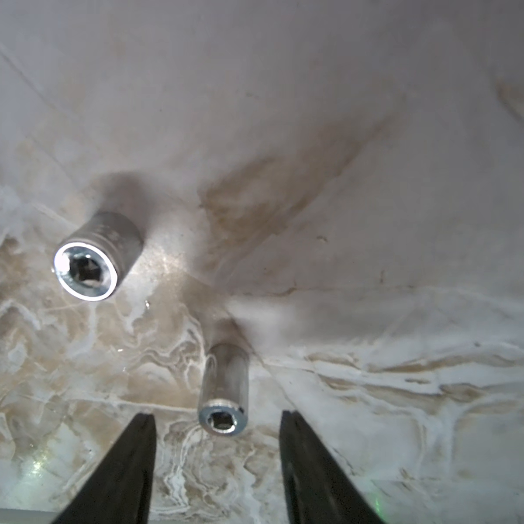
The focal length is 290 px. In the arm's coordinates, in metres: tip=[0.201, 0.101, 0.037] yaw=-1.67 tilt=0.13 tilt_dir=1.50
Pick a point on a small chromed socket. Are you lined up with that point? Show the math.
Small chromed socket: pixel (223, 390)
Spot straight below the gripper: (223, 414)
Gap right in the picture ≈ -0.001 m
Gap up in the picture ≈ 0.006 m
Picture right, in the arm's axes = (cos(yaw), sin(yaw)) = (cos(-1.67), sin(-1.67)) = (-0.099, -0.995)
Picture up, in the arm's axes = (-sin(yaw), cos(yaw)) = (0.995, -0.099)
Move = gap right * picture right + gap up * picture up = -0.001 * (-0.099, -0.995) + 0.006 * (0.995, -0.099) = (0.006, 0.000) m
New position = tip + move = (0.201, 0.101) + (0.006, 0.000) = (0.207, 0.101) m
Distance to move = sqrt(0.006^2 + 0.000^2) = 0.006 m
Lined up (within 0.02 m)? 0.006 < 0.02, so yes
